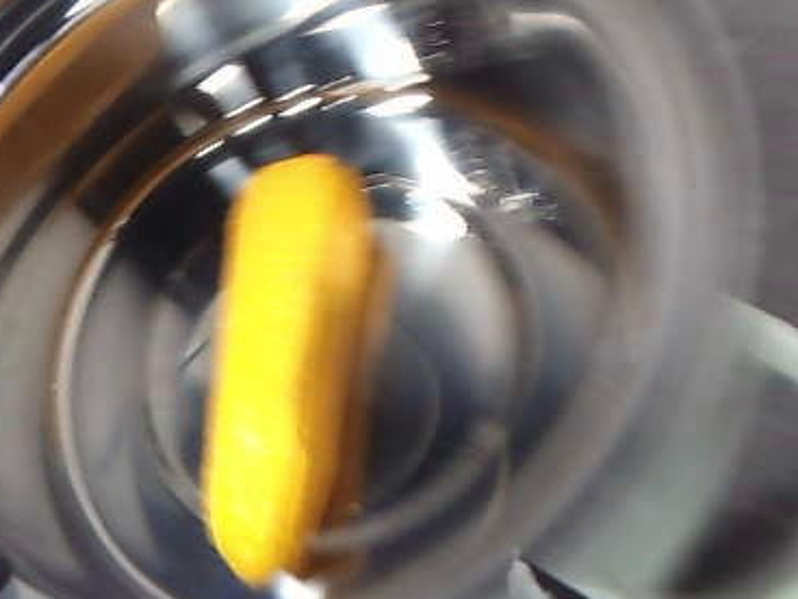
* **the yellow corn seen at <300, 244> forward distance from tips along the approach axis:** 16.8 centimeters
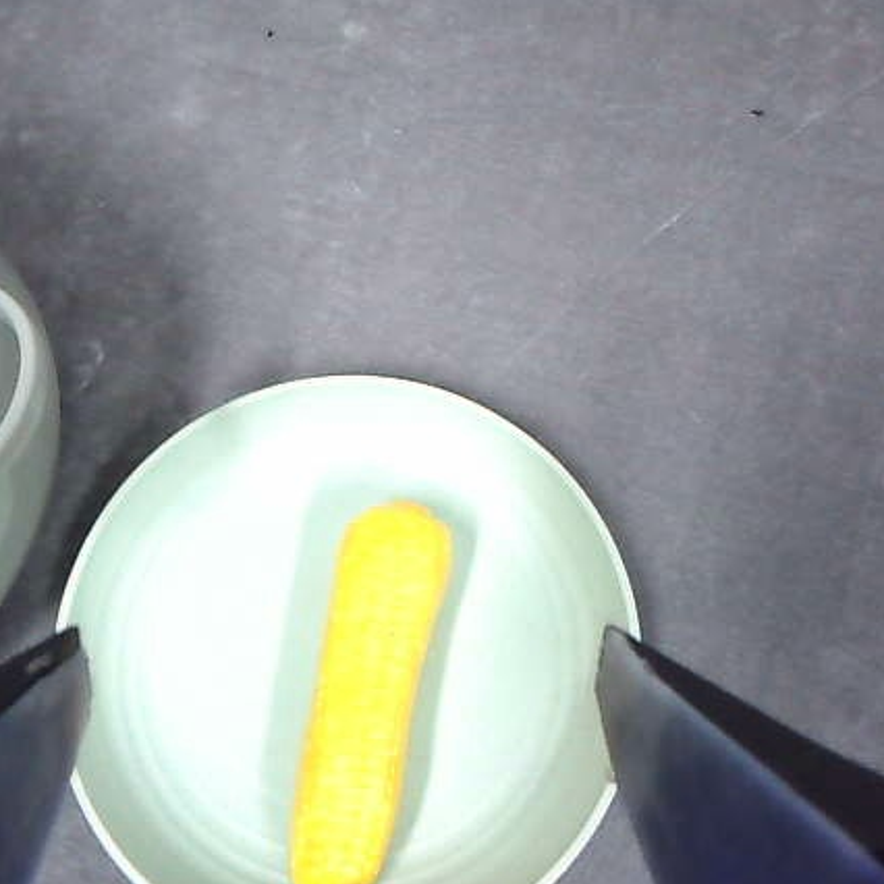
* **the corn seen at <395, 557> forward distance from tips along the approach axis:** 16.7 centimeters
